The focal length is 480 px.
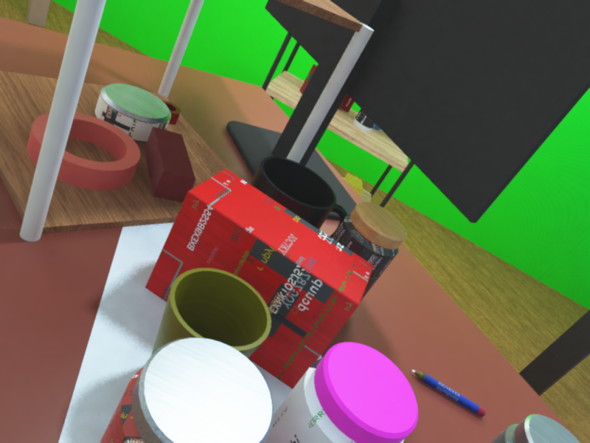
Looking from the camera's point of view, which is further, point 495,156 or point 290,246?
point 495,156

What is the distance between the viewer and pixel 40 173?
363 millimetres

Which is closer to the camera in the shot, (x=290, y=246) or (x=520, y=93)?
(x=290, y=246)

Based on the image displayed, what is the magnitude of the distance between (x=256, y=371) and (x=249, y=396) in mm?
17

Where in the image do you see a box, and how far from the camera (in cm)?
(271,262), 36.4 cm

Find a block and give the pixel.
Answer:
[168,165]

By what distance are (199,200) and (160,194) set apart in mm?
163

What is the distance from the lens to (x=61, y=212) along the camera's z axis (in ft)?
1.407

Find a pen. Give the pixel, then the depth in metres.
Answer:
[450,393], 0.490 metres

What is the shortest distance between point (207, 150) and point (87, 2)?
0.354 m

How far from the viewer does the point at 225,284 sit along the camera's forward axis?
1.127ft

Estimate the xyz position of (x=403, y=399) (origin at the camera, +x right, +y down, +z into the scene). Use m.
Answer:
(0.063, 0.102, 0.280)

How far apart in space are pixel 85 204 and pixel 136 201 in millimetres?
52

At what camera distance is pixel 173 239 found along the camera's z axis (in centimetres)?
38.6

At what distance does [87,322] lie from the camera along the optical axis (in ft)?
1.189

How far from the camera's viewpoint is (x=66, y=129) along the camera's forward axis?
348mm

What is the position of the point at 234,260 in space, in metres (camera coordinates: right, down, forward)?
(-0.047, 0.030, 0.375)

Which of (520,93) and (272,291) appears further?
(520,93)

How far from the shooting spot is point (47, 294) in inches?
14.35

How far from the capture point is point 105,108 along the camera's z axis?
559mm
